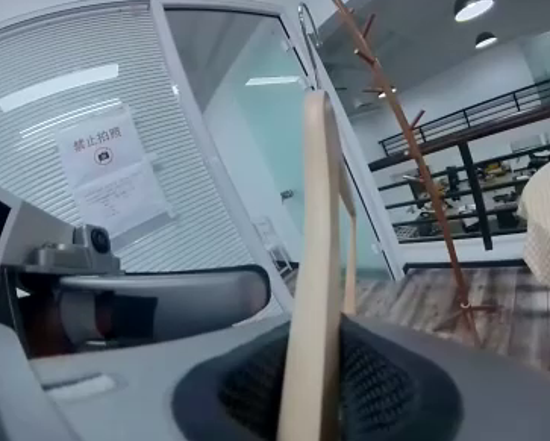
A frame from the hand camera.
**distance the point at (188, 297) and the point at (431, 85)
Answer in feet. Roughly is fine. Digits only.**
25

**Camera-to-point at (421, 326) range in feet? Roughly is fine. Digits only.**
4

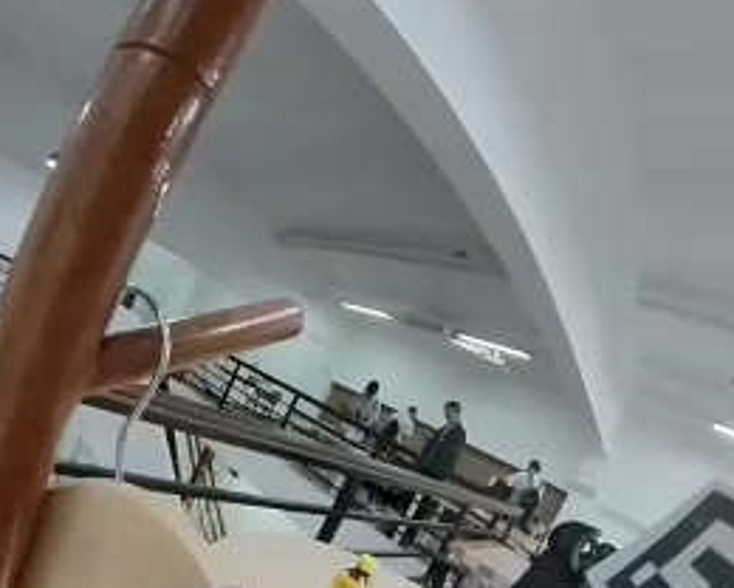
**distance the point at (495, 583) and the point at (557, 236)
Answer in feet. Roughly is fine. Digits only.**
6

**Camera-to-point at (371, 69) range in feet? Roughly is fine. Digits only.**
5

